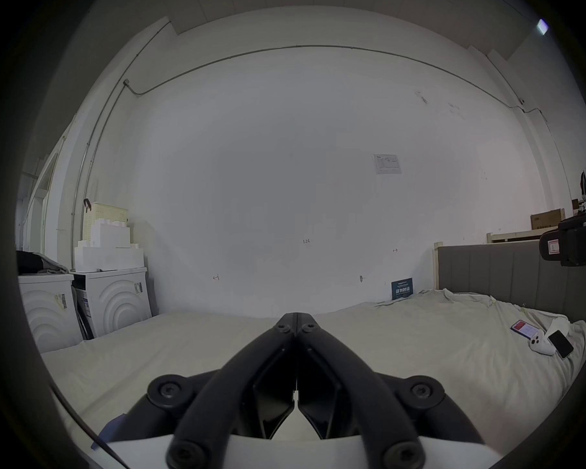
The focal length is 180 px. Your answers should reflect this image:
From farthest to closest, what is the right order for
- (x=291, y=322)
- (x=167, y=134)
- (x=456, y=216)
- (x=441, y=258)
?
(x=167, y=134)
(x=456, y=216)
(x=441, y=258)
(x=291, y=322)

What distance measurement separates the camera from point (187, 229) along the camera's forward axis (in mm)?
1221

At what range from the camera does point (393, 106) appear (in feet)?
4.012

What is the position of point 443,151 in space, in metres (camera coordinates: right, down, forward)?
(1.345, -0.754, 1.163)

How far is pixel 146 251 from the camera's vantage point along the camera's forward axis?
4.040 feet

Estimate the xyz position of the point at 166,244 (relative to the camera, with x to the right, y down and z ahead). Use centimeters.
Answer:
(-100.1, 8.0, 122.3)

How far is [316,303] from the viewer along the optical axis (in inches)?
44.13

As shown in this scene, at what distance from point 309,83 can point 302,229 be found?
4.397ft

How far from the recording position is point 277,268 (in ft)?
3.798

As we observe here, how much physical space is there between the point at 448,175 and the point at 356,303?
1335 mm

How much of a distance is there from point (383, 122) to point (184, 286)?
2.041m

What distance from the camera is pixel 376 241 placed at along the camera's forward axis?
114.0cm

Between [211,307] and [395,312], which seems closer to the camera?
[395,312]

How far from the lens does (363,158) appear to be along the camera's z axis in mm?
1194

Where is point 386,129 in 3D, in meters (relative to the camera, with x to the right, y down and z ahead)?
(0.755, -0.854, 1.205)

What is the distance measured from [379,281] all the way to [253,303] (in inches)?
33.40

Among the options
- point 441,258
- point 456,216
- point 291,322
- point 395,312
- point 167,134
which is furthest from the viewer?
point 167,134

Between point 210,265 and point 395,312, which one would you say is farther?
point 210,265

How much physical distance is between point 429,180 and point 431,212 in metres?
0.261

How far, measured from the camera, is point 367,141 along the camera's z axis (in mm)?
1203

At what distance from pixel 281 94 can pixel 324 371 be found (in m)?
1.756

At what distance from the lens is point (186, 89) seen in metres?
1.368
